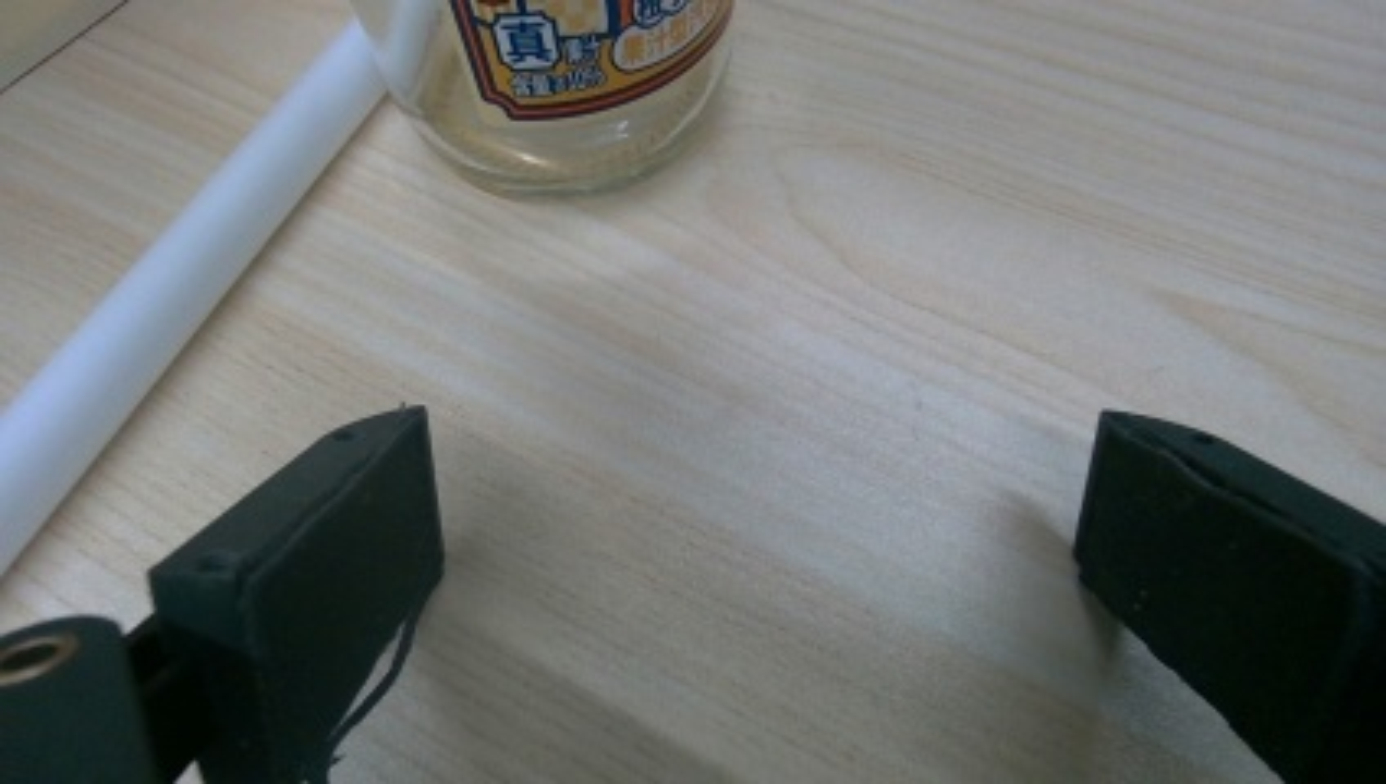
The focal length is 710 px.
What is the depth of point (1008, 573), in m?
0.098
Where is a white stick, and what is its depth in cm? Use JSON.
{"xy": [60, 423], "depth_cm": 10.5}
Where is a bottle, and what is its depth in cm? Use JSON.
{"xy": [550, 89], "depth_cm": 10.3}
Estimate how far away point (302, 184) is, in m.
0.132
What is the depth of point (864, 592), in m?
0.097
